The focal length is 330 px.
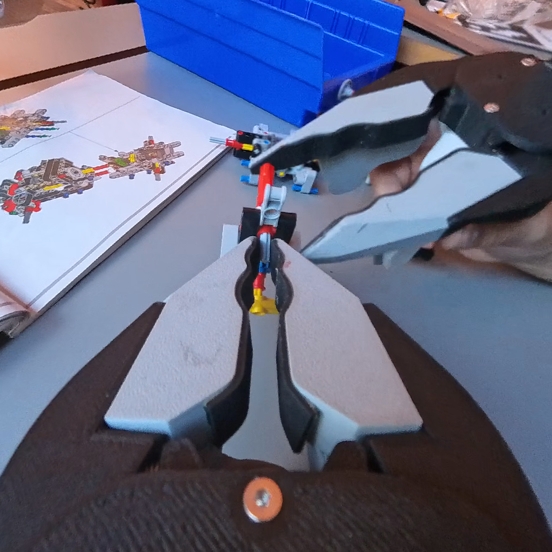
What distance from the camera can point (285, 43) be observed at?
1.060 feet

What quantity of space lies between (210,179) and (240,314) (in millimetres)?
225

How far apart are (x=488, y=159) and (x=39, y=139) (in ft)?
1.078

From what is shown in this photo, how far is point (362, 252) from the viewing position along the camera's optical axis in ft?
0.475

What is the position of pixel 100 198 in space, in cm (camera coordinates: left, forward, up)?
(13.2, 24.0, 5.8)

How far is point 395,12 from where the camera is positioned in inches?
16.52

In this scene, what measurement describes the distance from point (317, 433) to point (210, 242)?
19.0 cm

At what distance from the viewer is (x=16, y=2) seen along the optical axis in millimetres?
292

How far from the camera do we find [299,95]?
1.150ft

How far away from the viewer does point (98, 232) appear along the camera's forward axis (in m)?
0.220

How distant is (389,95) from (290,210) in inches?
4.98

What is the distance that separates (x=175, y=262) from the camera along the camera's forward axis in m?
0.223

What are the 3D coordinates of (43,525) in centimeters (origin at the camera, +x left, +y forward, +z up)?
(3.6, 5.0, -3.8)

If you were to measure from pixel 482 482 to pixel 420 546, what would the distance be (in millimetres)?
19

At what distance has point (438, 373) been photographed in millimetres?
76

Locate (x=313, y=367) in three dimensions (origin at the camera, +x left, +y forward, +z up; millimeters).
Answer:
(-9, 76, -21)

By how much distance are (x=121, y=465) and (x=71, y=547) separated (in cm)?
1.3

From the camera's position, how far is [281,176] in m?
0.293
